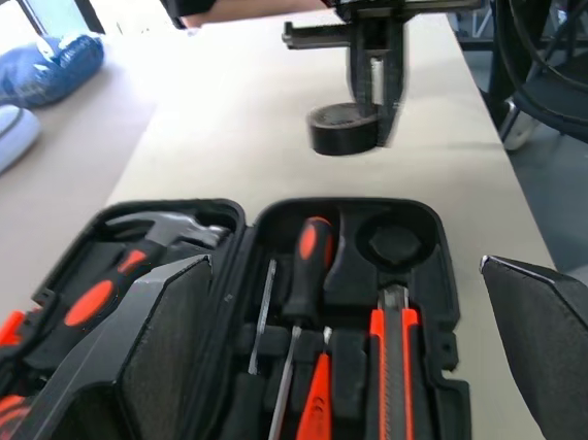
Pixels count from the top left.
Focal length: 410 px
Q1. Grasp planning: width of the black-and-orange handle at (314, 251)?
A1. 2.3 centimetres

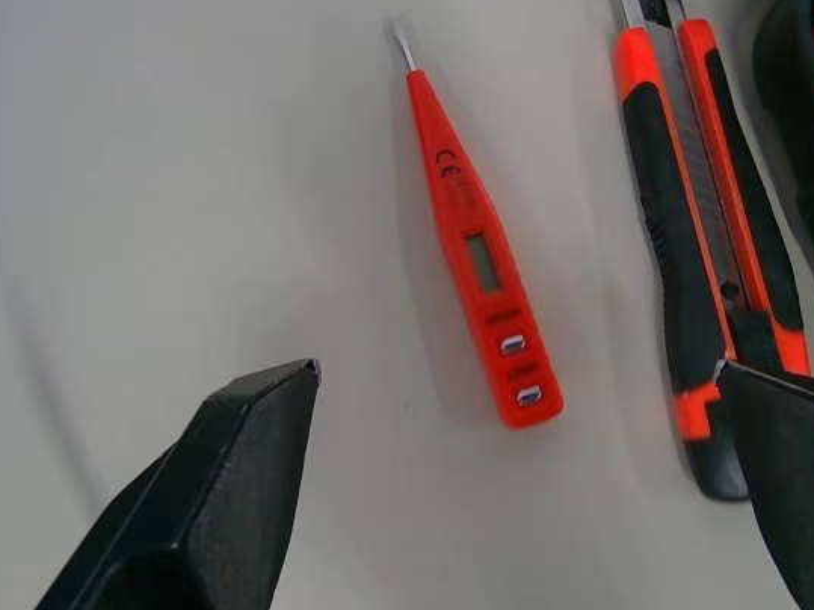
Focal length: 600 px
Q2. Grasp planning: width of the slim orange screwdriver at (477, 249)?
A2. 1.7 centimetres

